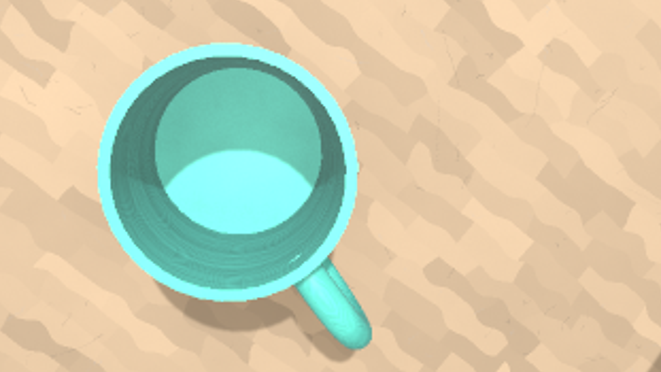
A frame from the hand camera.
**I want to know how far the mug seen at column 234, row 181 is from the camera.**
Roughly 0.246 meters.

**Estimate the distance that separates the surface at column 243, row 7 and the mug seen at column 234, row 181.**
Roughly 0.061 meters.

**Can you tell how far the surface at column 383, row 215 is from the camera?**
Roughly 0.257 meters.

